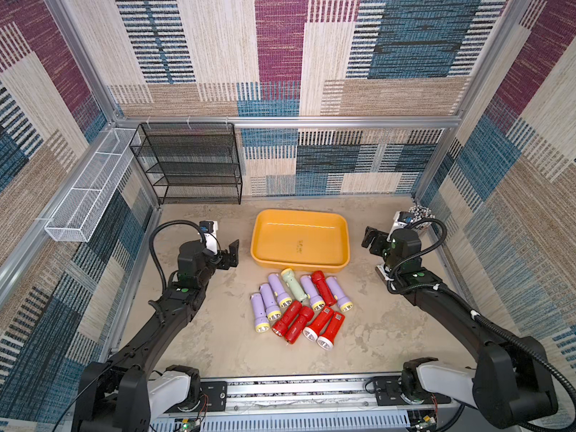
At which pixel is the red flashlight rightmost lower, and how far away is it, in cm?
(325, 340), 79.8 cm
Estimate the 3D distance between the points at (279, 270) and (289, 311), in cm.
14.8
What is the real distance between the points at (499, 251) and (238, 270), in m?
0.832
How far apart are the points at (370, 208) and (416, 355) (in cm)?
59.5
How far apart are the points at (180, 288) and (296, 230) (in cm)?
59.0
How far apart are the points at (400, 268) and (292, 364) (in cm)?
42.3
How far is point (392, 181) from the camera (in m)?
1.218
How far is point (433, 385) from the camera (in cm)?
62.6
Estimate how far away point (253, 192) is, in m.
1.246
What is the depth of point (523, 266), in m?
0.734
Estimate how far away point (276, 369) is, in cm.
79.6
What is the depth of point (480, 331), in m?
0.464
